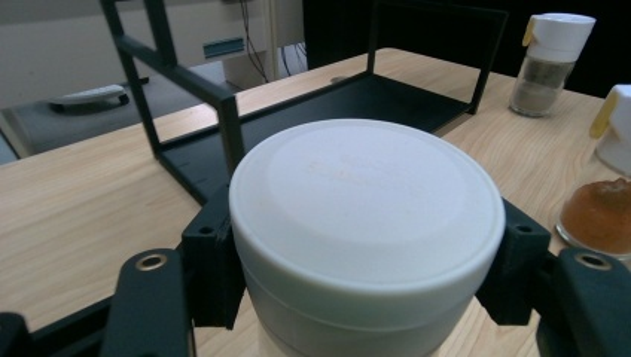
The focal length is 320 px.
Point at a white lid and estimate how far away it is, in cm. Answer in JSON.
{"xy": [366, 206], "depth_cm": 6.8}
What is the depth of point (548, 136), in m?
0.426
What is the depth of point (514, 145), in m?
0.407
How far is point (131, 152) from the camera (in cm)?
38.3
